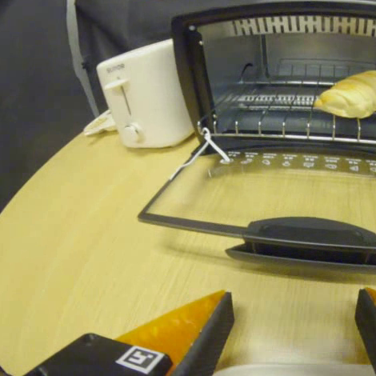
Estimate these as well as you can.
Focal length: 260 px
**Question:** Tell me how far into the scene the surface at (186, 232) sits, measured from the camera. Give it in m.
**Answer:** 0.212

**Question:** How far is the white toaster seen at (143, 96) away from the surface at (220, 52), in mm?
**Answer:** 105

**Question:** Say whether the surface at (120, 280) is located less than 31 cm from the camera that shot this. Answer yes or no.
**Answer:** Yes.

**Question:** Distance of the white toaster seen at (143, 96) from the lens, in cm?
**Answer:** 29.2

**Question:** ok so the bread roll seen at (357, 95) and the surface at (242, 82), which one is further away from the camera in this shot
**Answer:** surface at (242, 82)

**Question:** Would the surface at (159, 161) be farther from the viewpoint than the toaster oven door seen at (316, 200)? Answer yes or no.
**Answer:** Yes.

